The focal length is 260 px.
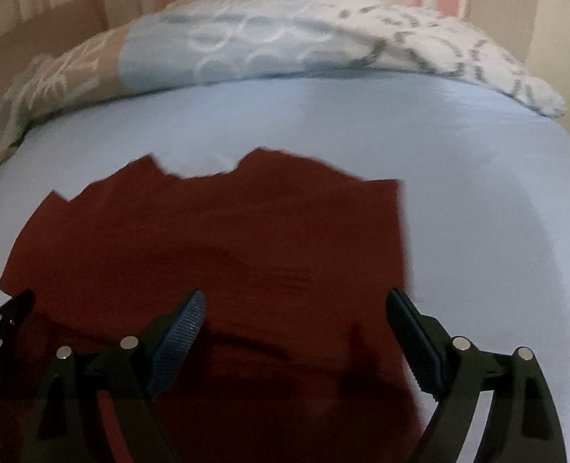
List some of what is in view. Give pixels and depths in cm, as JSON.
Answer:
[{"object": "pale blue sheet", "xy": [479, 174], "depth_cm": 25.3}]

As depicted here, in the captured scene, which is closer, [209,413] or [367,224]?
[209,413]

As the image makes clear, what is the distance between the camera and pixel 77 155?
1.127 ft

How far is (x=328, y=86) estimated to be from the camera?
1.303ft

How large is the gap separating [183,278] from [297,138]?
8.35 inches

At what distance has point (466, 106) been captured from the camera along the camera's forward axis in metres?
0.352

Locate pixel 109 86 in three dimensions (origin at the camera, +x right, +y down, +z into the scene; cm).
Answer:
(-42.7, -34.2, 43.2)

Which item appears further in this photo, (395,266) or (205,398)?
(395,266)

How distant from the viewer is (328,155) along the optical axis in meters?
0.278

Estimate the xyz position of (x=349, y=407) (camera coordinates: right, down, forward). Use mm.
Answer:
(38, 107, 125)

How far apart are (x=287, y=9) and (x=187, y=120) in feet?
1.172

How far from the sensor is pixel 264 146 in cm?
29.5

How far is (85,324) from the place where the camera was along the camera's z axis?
6.23 inches

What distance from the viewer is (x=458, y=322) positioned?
158 millimetres

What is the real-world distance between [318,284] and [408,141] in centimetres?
23.8

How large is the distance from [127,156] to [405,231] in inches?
14.52

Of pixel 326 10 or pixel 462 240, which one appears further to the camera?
pixel 326 10

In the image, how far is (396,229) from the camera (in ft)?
0.639
